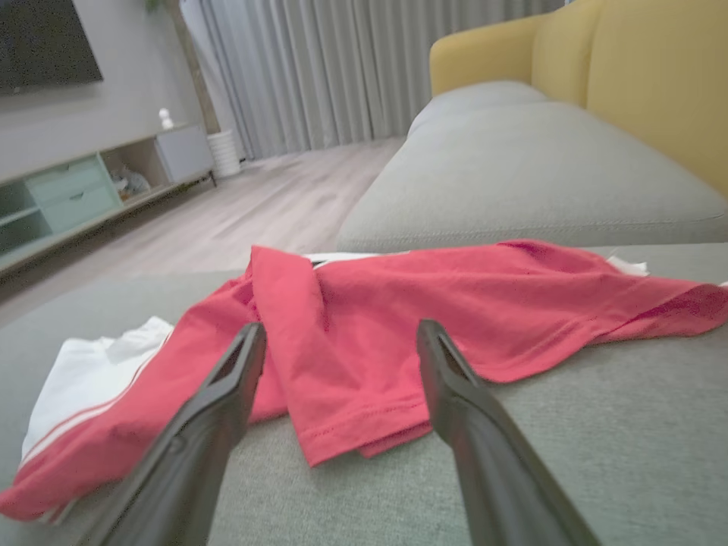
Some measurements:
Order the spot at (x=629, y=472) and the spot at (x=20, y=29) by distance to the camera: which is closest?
The spot at (x=629, y=472).
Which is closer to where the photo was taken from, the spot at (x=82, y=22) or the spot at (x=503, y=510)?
The spot at (x=503, y=510).
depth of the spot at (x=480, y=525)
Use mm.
62 mm.
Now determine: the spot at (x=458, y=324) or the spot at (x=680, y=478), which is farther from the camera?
The spot at (x=458, y=324).
